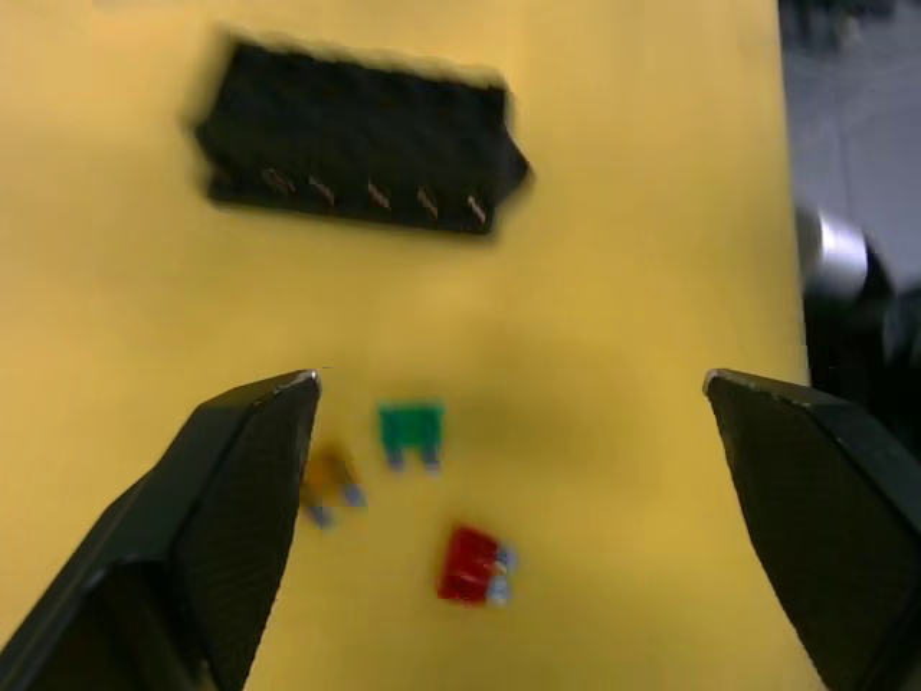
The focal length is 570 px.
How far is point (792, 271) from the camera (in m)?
0.206
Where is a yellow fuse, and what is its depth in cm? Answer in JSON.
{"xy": [331, 478], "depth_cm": 15.3}
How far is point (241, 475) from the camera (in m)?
0.069
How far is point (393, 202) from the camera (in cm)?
18.0
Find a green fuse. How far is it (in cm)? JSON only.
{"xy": [409, 431], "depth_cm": 16.2}
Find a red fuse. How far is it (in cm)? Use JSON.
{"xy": [475, 566], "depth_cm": 14.6}
